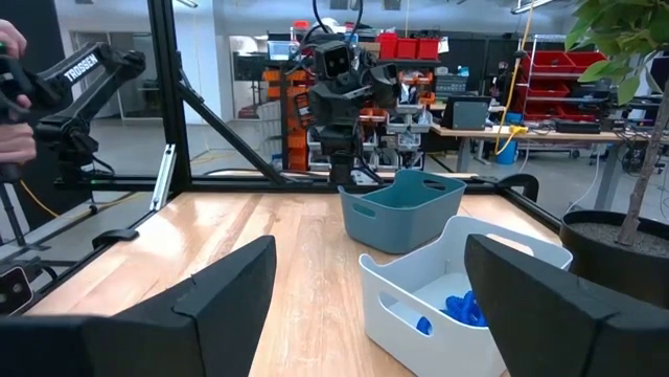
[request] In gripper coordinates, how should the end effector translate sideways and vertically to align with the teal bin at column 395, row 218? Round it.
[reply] right by 7cm / down by 14cm
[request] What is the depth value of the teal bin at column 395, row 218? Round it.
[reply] 47cm
